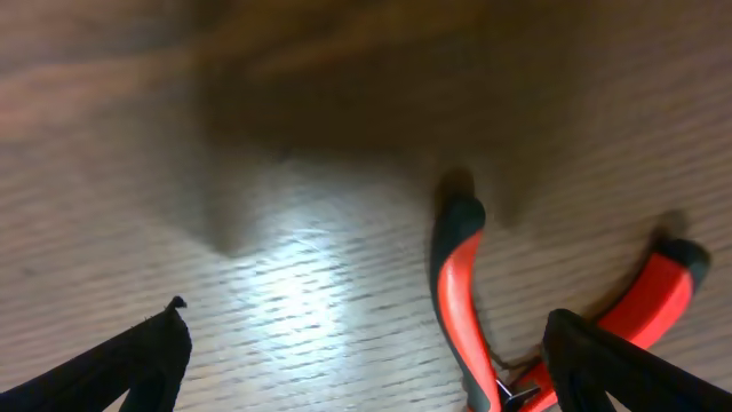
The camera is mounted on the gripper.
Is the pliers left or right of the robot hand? right
